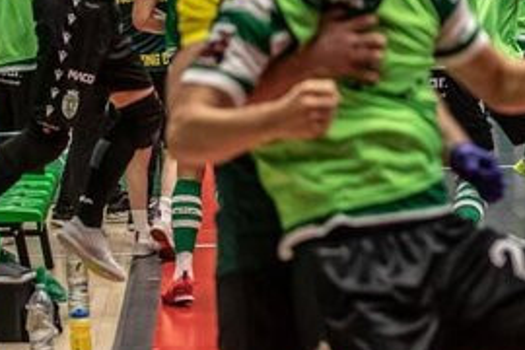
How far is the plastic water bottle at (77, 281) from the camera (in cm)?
957.4
